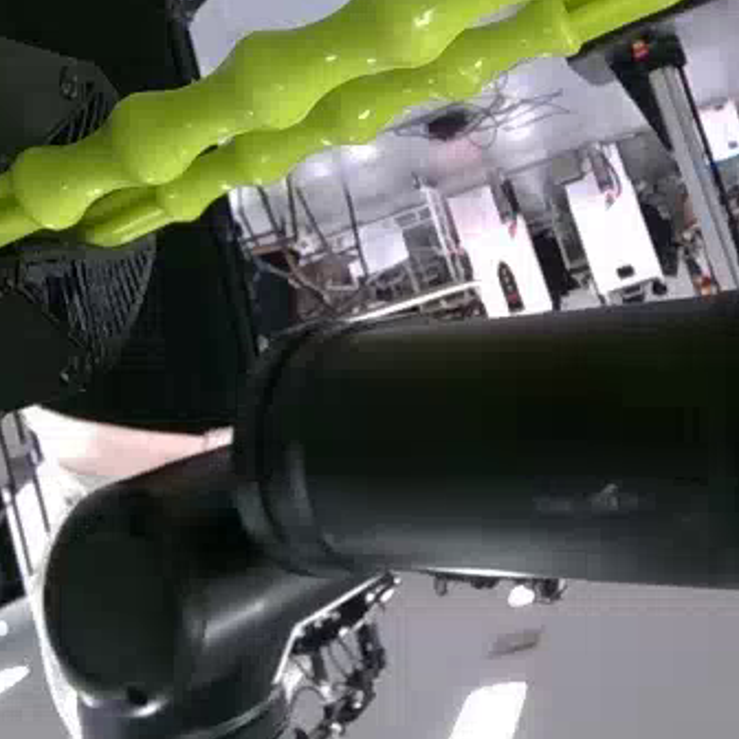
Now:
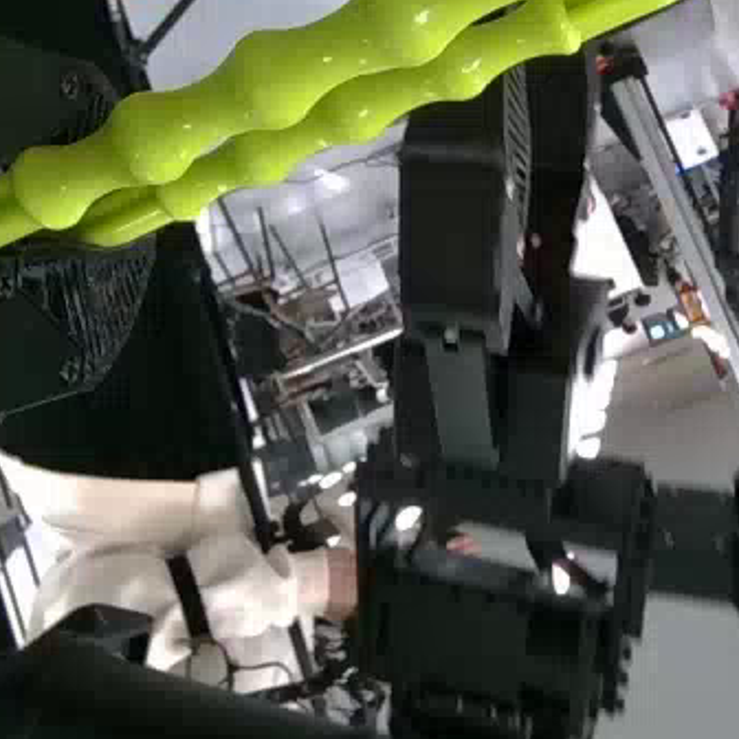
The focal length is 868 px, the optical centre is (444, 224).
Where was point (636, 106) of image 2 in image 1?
[672, 95]
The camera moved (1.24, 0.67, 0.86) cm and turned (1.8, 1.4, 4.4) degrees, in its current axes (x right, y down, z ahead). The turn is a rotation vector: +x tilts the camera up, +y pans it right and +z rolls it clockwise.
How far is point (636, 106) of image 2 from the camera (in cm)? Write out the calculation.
In image 1: (672, 95)
Lens distortion: small
Corrected for the turn = (672, 95) rotated by (-1.8, -1.4, -4.4) degrees = (639, 107)
Disparity in x = 639 - 636 = 3 px, too small to triangulate
Depth: about 266.9 cm
